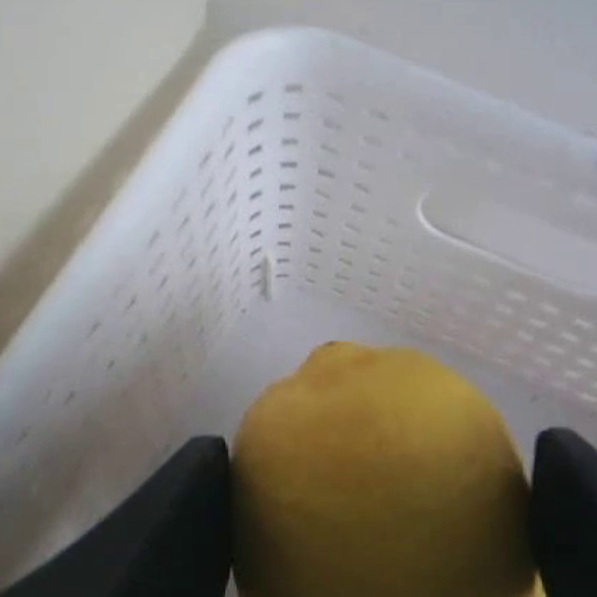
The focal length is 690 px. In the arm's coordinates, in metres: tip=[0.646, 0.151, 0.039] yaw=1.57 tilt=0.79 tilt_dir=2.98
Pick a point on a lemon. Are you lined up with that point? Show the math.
Lemon: pixel (383, 501)
Where the gripper would land, going straight down: (380, 485)
Error right in the picture ≈ -0.003 m
Error up in the picture ≈ -0.005 m
Picture right, in the arm's axes = (cos(yaw), sin(yaw)) = (cos(1.57), sin(1.57)) = (0.001, 1.000)
Picture up, in the arm's axes = (-sin(yaw), cos(yaw)) = (-1.000, 0.001)
Move = error right * picture right + error up * picture up = -0.003 * (0.001, 1.000) + (-0.005) * (-1.000, 0.001) = (0.005, -0.003) m
New position = tip + move = (0.646, 0.151) + (0.005, -0.003) = (0.651, 0.148) m
Distance to move = sqrt(0.005^2 + (-0.003)^2) = 0.006 m
Lined up (within 0.02 m)? 0.006 < 0.02, so yes
